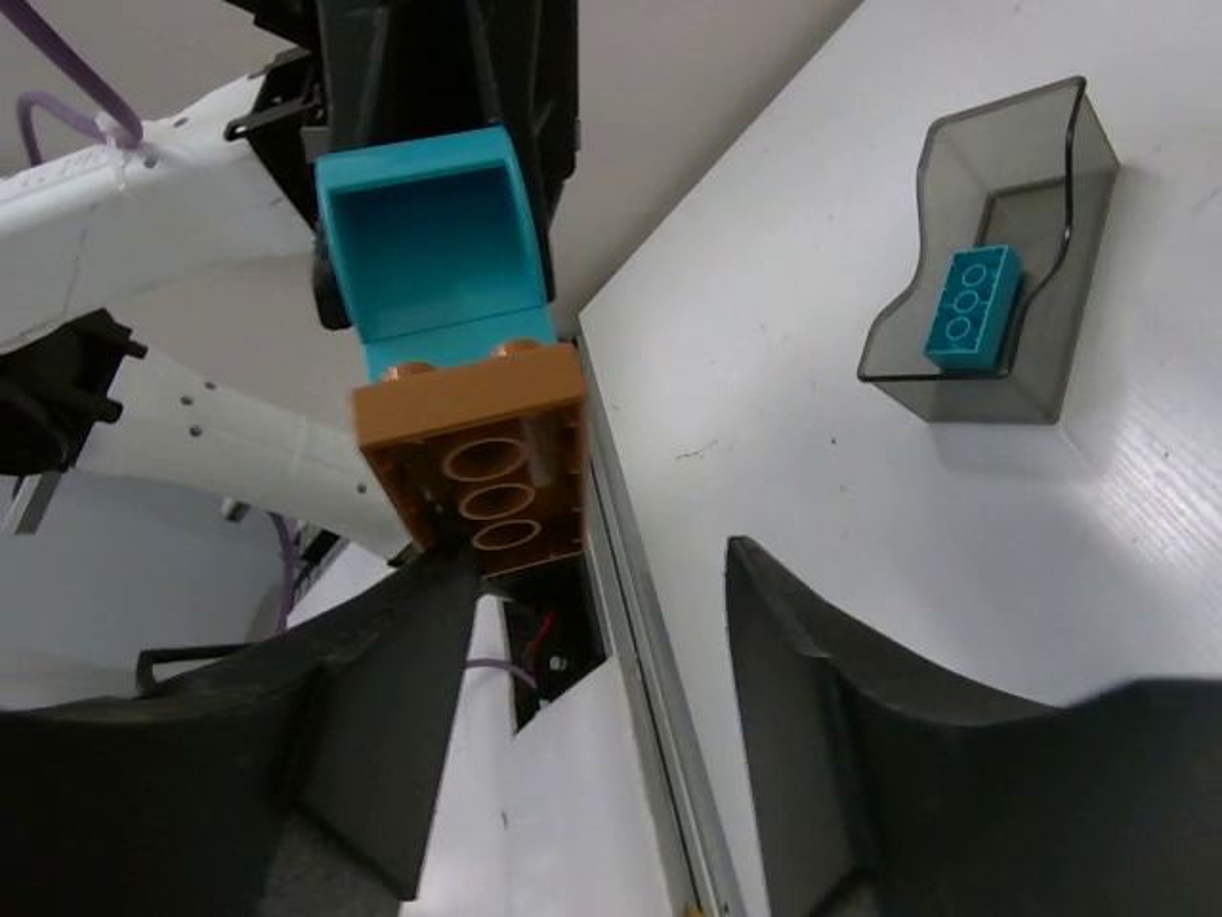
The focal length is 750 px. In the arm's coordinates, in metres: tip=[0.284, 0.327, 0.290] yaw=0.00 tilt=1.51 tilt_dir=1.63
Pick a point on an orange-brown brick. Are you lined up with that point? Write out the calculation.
Orange-brown brick: pixel (478, 469)
Spot straight below the gripper: (598, 549)
Error right in the image ≈ 0.015 m (measured parallel to the ground, though from here the point appears left of the landing spot)
Error up in the image ≈ -0.007 m (measured parallel to the ground, though from here the point appears above the landing spot)
Image right, in the arm's axes = (cos(yaw), sin(yaw)) = (cos(0.00), sin(0.00)) = (1.000, 0.000)
Image up, in the arm's axes = (-sin(yaw), cos(yaw)) = (0.000, 1.000)
Move = error right × image right + error up × image up = 0.015 × (1.000, 0.000) + (-0.007) × (0.000, 1.000) = (0.015, -0.007) m
Target = tip + move = (0.284, 0.327) + (0.015, -0.007) = (0.299, 0.320) m
Distance to move = √(0.015² + (-0.007)²) = 0.017 m
Lined up (within 0.02 m)? 0.017 < 0.02, so yes
